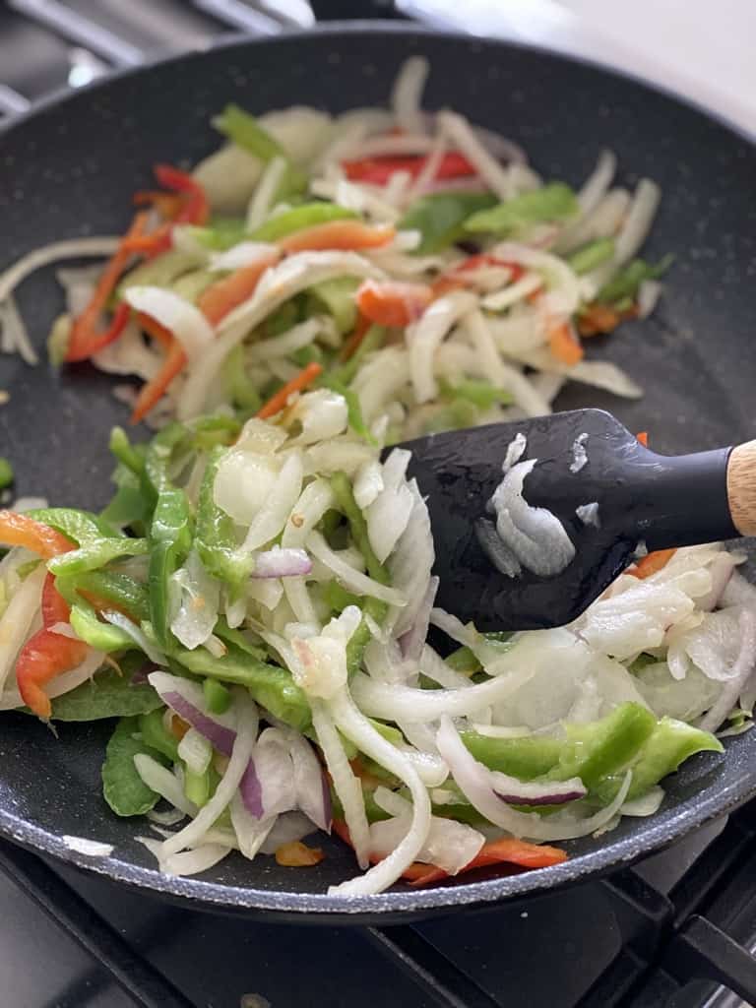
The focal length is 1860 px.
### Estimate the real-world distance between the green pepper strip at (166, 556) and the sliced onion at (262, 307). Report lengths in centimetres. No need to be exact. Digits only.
16

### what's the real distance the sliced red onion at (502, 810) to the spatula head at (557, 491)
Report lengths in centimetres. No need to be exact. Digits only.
10

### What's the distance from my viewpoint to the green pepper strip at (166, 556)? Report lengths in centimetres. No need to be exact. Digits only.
57

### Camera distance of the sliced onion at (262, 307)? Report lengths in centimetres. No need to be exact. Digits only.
70

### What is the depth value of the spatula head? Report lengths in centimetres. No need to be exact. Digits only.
57

